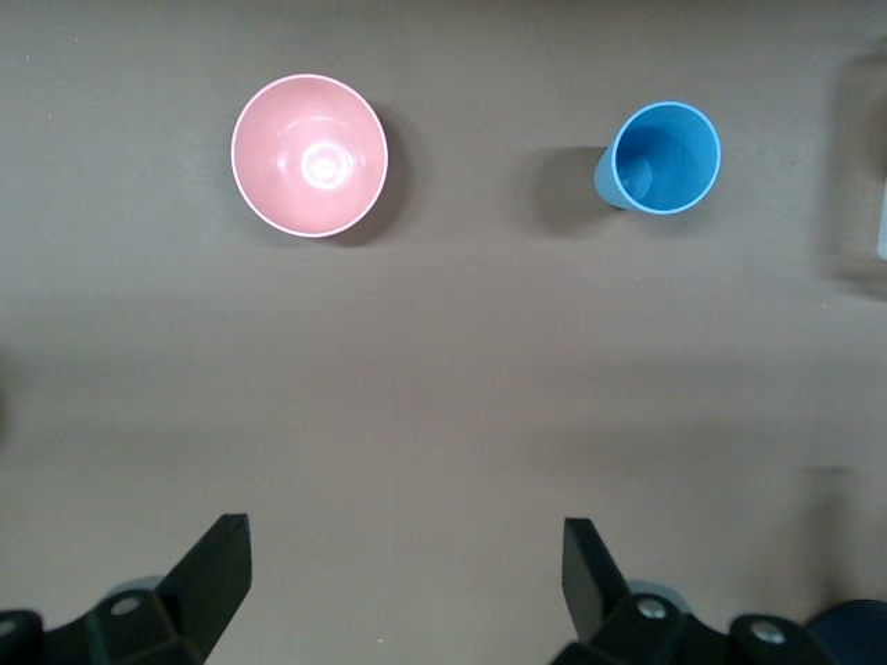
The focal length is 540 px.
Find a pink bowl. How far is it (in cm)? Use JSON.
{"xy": [309, 148], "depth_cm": 50.4}
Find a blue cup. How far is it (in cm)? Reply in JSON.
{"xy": [660, 166], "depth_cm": 48.5}
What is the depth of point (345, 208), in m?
0.504
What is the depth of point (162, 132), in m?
0.512
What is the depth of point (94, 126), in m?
0.512
